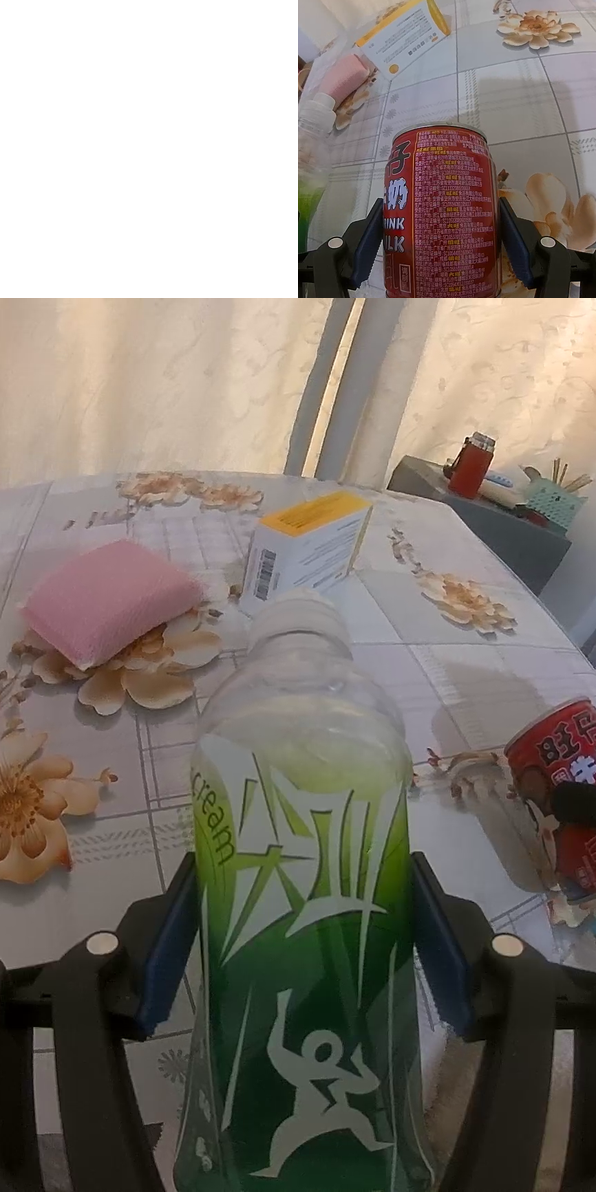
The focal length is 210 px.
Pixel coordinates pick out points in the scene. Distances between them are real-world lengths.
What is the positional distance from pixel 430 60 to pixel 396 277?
249mm

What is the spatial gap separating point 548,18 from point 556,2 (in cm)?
6.0

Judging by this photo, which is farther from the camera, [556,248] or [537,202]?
[537,202]

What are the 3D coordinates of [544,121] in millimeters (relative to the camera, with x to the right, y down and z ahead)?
(84, -24, 163)

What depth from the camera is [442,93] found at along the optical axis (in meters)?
0.220

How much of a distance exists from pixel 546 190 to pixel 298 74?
117.0cm

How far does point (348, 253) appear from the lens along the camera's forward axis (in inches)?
2.63

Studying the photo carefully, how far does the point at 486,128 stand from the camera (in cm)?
18.2

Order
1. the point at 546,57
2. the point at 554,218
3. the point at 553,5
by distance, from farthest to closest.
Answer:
1. the point at 553,5
2. the point at 546,57
3. the point at 554,218

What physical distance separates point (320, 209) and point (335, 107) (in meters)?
0.161

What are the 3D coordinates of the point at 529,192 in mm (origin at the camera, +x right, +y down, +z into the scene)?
(62, 32, 143)

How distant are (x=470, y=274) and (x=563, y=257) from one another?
0.124 feet

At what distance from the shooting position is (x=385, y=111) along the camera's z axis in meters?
0.244

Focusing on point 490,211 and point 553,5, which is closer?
point 490,211

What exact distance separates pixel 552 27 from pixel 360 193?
1.010ft

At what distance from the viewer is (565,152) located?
14.4cm

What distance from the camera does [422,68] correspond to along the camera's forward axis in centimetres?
25.3

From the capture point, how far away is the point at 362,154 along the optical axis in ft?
0.749

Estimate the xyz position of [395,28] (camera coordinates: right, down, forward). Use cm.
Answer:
(-6.3, -14.9, 21.8)

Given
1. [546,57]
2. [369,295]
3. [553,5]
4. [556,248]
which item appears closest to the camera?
[556,248]

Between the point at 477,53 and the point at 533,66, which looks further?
the point at 477,53

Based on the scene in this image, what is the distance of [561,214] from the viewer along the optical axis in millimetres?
125

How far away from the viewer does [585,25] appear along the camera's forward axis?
0.188m
